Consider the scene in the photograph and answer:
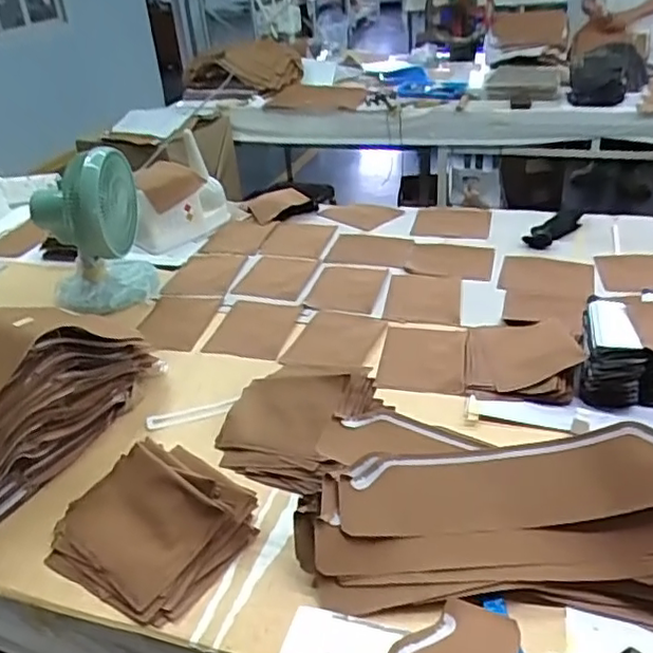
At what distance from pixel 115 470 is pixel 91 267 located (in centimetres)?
68.5

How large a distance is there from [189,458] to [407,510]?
1.000 ft

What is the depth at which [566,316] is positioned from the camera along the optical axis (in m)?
1.205

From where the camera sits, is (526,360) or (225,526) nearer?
(225,526)

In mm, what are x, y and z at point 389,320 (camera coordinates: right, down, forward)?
(121, -11, 1243)

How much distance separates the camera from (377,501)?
0.760m

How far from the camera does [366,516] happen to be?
0.747 meters

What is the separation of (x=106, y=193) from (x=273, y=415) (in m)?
0.609

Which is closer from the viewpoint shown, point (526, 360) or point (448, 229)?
point (526, 360)

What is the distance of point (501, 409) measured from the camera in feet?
3.298

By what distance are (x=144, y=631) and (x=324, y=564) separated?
209 mm

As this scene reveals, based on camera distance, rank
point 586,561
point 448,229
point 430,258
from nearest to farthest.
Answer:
point 586,561
point 430,258
point 448,229

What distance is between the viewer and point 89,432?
0.990 meters

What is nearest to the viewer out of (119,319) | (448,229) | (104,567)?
(104,567)

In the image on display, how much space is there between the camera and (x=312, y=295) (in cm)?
132.9

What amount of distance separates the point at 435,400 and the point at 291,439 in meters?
0.246

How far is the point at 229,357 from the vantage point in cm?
118.4

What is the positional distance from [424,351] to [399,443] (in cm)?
34.1

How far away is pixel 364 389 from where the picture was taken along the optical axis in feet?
3.155

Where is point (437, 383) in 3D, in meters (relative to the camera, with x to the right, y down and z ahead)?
(0.187, 0.095, 1.088)

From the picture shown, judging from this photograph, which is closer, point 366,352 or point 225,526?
point 225,526

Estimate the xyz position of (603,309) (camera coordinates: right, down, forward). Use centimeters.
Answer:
(46.3, -2.9, 108.1)

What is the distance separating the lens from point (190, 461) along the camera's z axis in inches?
34.16
